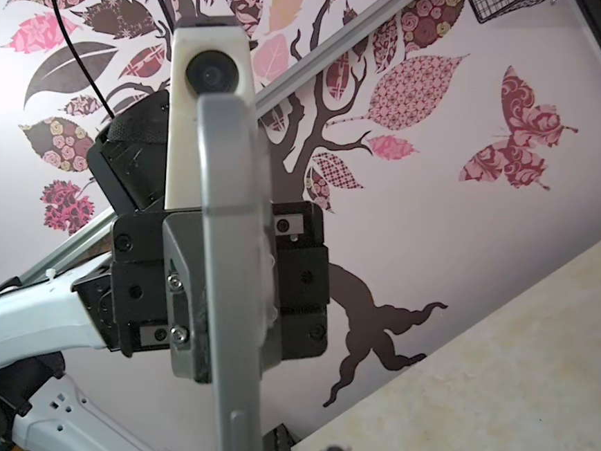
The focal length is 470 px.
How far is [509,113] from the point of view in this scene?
2.542 ft

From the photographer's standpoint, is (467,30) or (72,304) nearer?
(72,304)

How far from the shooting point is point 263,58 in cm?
70.5

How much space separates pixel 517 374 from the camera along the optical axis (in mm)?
606

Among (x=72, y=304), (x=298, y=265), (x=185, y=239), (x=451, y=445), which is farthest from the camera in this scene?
(x=451, y=445)

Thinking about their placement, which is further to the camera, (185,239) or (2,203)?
(2,203)

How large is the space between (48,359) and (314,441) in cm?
42.6

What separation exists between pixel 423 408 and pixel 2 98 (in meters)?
0.74

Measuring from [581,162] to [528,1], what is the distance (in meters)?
0.27

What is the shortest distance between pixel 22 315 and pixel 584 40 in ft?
2.79

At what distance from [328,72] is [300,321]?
0.58 metres

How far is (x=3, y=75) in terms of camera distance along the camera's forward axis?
0.65 meters

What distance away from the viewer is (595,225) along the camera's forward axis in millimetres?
819

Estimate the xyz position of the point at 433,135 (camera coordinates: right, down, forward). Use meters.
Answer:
(0.207, -0.135, 0.767)

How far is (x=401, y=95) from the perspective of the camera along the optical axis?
750 millimetres

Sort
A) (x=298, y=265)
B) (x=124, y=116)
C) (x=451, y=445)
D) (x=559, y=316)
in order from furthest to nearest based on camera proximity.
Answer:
(x=559, y=316) > (x=451, y=445) > (x=124, y=116) > (x=298, y=265)

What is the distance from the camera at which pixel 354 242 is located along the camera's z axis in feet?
2.56

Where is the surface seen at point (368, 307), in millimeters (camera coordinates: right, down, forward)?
(109, 127, 801)

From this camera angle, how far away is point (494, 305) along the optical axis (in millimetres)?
823

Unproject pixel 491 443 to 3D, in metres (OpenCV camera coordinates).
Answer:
(0.205, 0.222, 0.542)

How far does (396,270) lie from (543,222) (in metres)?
0.25

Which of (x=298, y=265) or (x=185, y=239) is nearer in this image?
(x=185, y=239)

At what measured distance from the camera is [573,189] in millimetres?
806
